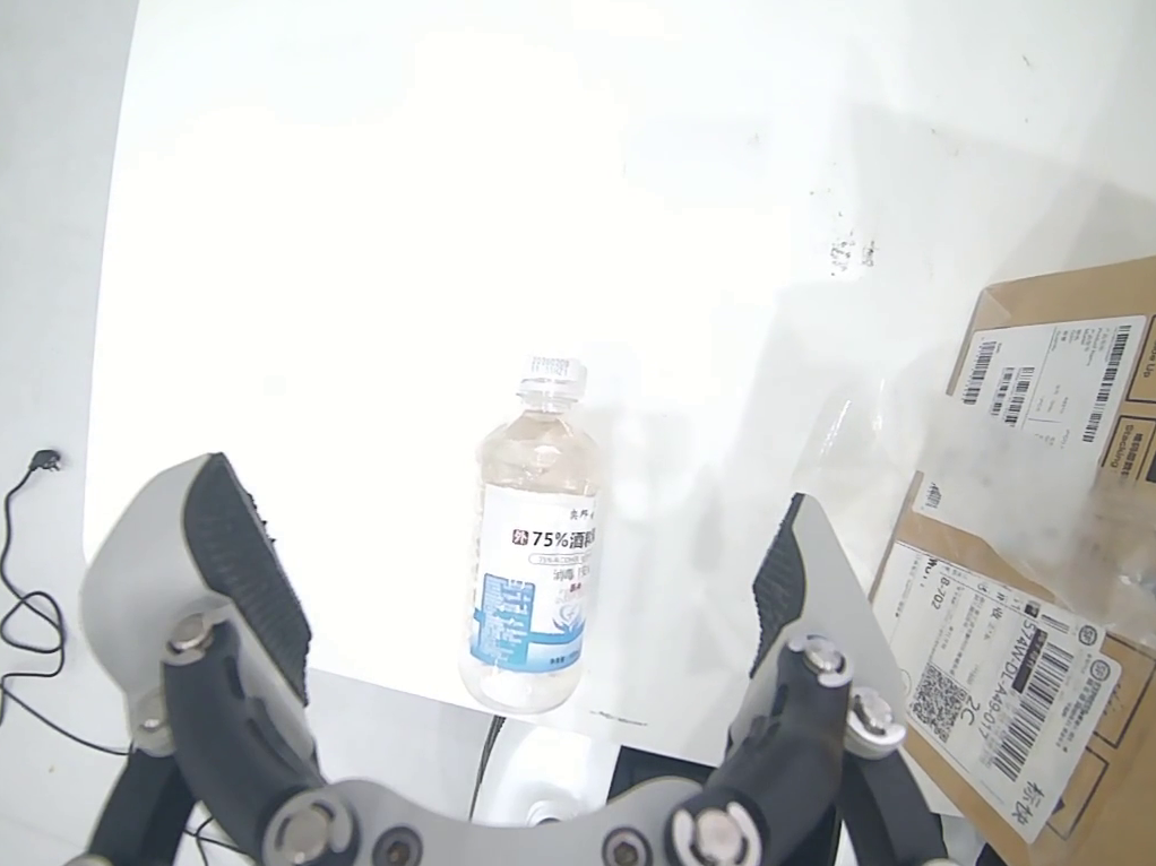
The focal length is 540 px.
[INFO] 3D distance between the white cap at [550, 374] and the bottle at [540, 466]: 45 millimetres
[INFO] length (the bottle at [540, 466]): 179 millimetres
[INFO] the bottle at [540, 466] width: 57 millimetres
[INFO] the white cap at [550, 374] distance from viewpoint: 261 millimetres
